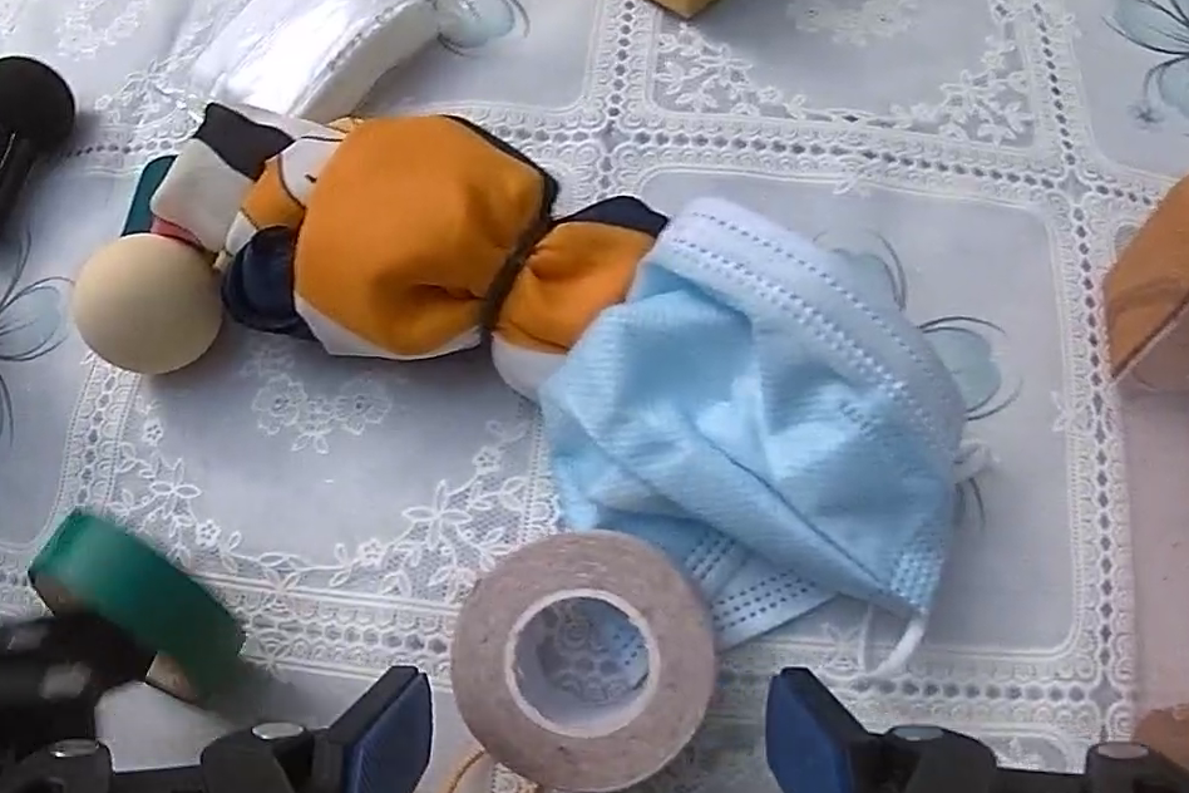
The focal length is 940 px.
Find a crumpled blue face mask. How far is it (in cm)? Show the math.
Pixel: (761, 407)
Edge pixels: (609, 309), (944, 565)
Size in pixels = √((944 - 609)² + (565 - 309)²) = 422 px
Actual size ≈ 8.5 cm
Depth = focal length · actual size / size in pixels = 940 · 8.5 / 422 = 18.9 cm
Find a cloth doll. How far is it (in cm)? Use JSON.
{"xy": [398, 244], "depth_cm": 18.7}
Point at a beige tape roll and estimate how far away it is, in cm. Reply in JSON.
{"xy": [586, 658], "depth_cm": 17.8}
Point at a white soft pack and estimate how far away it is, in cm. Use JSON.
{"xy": [322, 18], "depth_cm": 23.1}
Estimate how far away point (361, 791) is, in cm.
9.9
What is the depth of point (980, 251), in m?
0.226
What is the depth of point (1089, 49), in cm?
24.4
